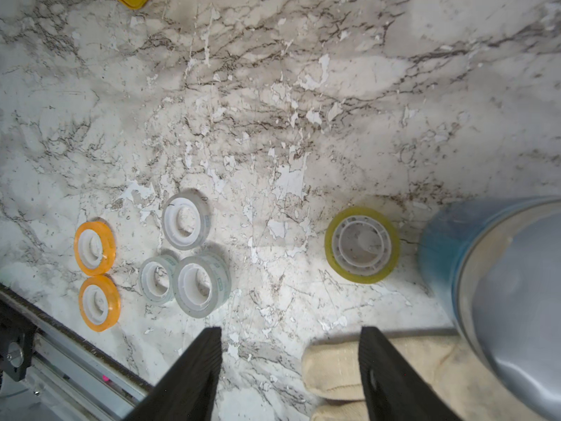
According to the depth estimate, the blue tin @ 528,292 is 7.0 centimeters from the camera.
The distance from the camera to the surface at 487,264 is 7.5 centimeters.
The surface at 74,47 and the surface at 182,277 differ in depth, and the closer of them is the surface at 182,277.
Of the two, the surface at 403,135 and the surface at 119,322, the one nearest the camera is the surface at 403,135.
